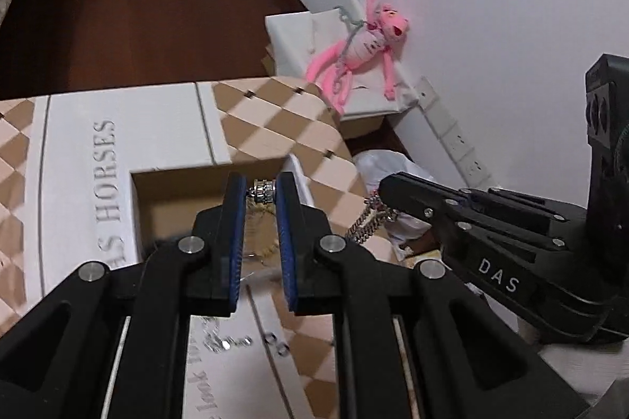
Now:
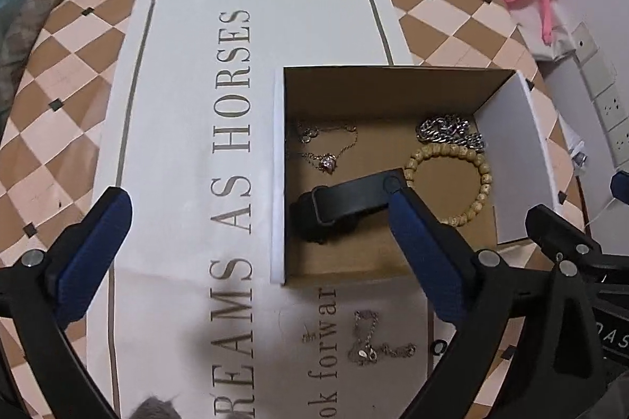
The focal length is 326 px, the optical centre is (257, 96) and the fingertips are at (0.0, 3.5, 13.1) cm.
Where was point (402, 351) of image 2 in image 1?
[241, 341]
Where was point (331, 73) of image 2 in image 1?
[159, 173]
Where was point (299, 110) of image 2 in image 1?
[148, 196]
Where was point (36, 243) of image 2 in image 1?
out of view
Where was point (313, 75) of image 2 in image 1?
[149, 175]
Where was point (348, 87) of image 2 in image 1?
[173, 179]
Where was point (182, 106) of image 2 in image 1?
[74, 192]
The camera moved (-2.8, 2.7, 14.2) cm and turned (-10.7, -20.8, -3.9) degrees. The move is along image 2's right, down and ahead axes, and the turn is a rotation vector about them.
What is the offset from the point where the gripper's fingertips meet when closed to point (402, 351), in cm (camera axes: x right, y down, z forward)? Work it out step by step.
In image 1: (241, 341)
Lens distortion: too large to triangulate
Depth ≈ 15.4 cm
Right of the camera ≈ 9.8 cm
Down from the camera ≈ 17.4 cm
From the fingertips = (right, down, depth) - fingertips = (9.8, 17.4, 15.4) - (0.0, 3.5, 13.1) = (9.8, 13.9, 2.3) cm
Between the fingers? no
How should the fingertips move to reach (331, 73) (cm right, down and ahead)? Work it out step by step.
In image 1: (159, 173)
Lens distortion: too large to triangulate
Depth ≈ 19.0 cm
Right of the camera = (x - centre x) × depth / focal length = (331 - 257) × 19.0 / 326 = 4.3 cm
Down from the camera = (y - centre y) × depth / focal length = (73 - 96) × 19.0 / 326 = -1.3 cm
From the fingertips = (right, down, depth) - fingertips = (4.3, -1.3, 19.0) - (0.0, 3.5, 13.1) = (4.3, -4.8, 5.9) cm
Between the fingers? no
